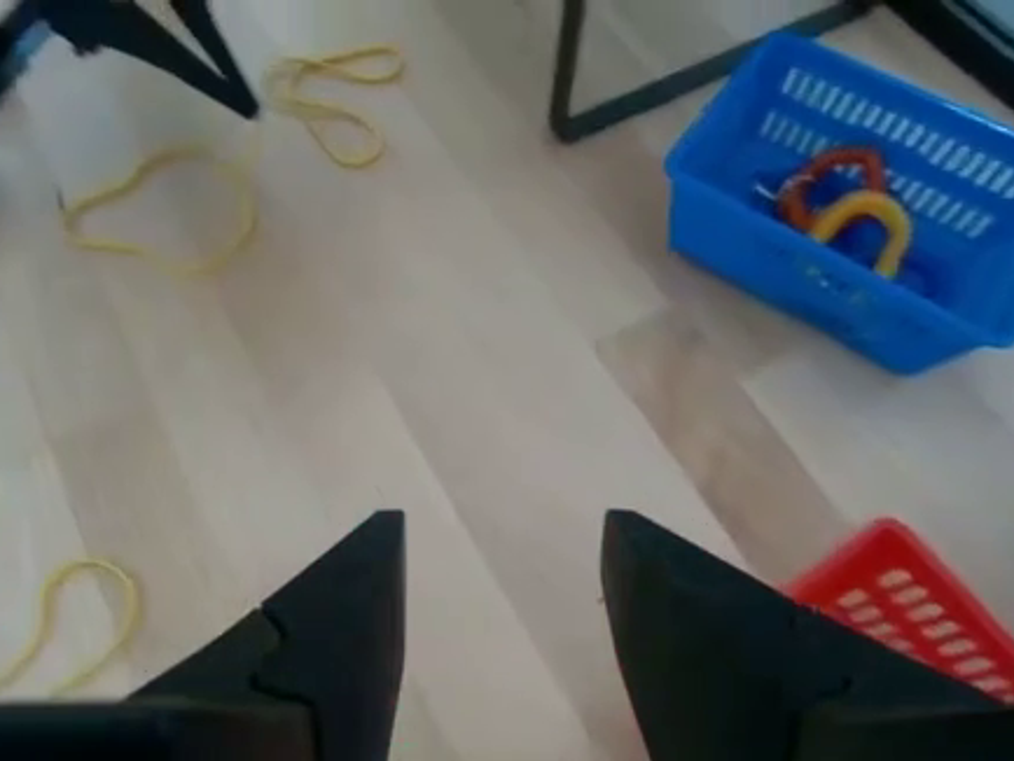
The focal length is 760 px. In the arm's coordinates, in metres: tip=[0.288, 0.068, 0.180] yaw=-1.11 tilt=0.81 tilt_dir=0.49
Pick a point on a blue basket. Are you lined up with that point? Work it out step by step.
Blue basket: at (867, 199)
Going straight down, the gripper lands at: (486, 693)
Gap right in the picture ≈ 0.174 m
Gap up in the picture ≈ 0.205 m
Picture right, in the arm's axes = (cos(yaw), sin(yaw)) = (cos(-1.11), sin(-1.11)) = (0.445, -0.896)
Picture up, in the arm's axes = (-sin(yaw), cos(yaw)) = (0.896, 0.445)
Move = gap right × picture right + gap up × picture up = 0.174 × (0.445, -0.896) + 0.205 × (0.896, 0.445) = (0.261, -0.065) m
New position = tip + move = (0.288, 0.068) + (0.261, -0.065) = (0.549, 0.003) m
Distance to move = √(0.261² + (-0.065)²) = 0.269 m
Lined up (within 0.02 m)? 0.269 ≥ 0.02, so no
